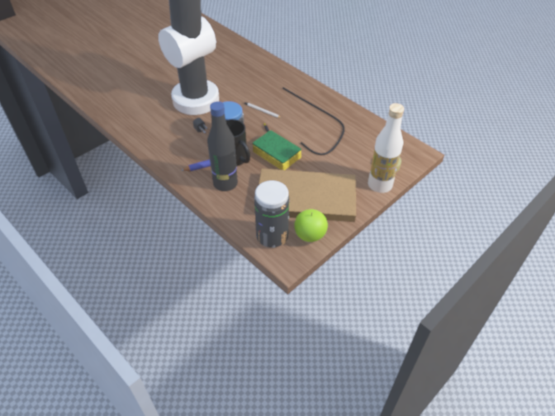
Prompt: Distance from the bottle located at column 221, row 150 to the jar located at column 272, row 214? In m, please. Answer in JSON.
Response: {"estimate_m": 0.21}

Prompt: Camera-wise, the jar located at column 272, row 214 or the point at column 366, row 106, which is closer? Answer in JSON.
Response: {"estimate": "jar located at column 272, row 214"}

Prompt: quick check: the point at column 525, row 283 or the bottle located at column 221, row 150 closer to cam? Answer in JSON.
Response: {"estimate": "bottle located at column 221, row 150"}

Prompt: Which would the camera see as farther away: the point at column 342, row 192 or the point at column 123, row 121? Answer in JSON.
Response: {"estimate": "point at column 123, row 121"}

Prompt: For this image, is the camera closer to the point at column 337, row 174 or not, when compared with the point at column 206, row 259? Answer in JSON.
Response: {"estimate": true}

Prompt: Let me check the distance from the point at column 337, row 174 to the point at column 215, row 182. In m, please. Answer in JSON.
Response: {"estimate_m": 0.29}

